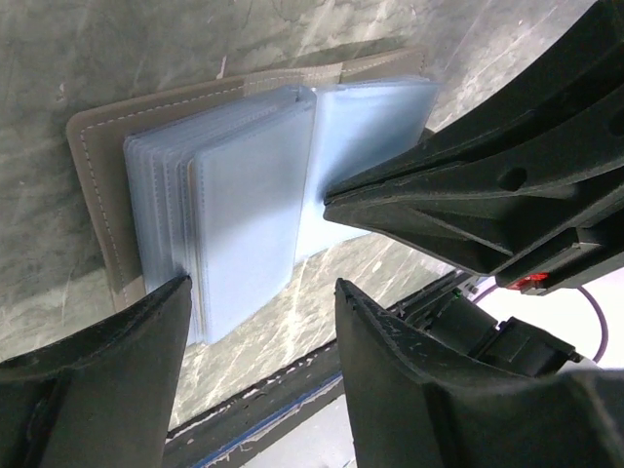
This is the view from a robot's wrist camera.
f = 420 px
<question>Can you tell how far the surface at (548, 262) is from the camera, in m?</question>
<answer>The camera is 0.168 m from the surface at (548, 262).</answer>
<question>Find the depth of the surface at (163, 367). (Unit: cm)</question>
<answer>Somewhere near 10.9 cm.</answer>
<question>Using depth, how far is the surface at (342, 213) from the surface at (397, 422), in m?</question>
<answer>~0.124 m</answer>
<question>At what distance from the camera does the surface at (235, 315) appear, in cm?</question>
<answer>Close to 17.8 cm.</answer>
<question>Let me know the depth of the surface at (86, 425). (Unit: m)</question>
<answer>The camera is 0.066 m from the surface at (86, 425).</answer>
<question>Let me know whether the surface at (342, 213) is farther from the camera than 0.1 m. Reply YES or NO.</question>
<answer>YES</answer>
